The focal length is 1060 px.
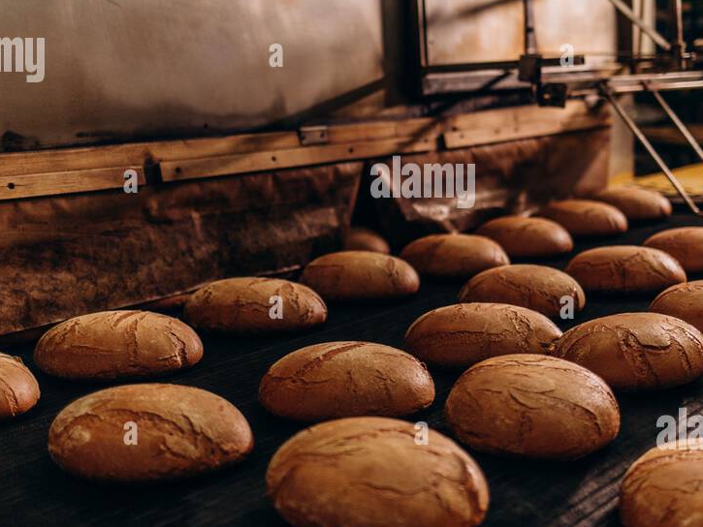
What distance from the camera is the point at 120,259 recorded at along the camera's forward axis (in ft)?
11.8

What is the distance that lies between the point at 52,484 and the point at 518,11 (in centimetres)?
379

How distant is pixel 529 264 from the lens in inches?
146

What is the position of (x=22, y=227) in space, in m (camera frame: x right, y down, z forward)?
(-1.01, -0.11, 3.36)

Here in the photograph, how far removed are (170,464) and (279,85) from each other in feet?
7.43

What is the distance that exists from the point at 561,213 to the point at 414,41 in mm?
1025

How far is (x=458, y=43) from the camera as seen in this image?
16.1 ft

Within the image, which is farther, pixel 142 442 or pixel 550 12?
pixel 550 12

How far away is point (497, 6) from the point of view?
5135 millimetres

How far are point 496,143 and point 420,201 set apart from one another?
70 centimetres

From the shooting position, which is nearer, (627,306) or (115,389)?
(115,389)

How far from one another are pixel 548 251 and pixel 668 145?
158 inches

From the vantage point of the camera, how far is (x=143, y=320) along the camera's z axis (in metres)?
2.99

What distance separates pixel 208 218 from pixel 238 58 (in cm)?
62

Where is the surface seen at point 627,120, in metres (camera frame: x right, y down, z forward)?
(1.22, -0.63, 4.62)

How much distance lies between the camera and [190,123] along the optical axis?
386 centimetres

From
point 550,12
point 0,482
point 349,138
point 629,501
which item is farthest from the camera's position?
point 550,12

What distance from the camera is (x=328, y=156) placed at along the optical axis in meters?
4.24

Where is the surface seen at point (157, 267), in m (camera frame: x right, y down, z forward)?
(-0.66, 0.01, 3.70)

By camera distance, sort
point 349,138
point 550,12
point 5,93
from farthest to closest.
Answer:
point 550,12 > point 349,138 > point 5,93

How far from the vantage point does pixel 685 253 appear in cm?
391

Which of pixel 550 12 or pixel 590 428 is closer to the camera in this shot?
pixel 590 428

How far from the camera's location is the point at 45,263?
3.40 meters
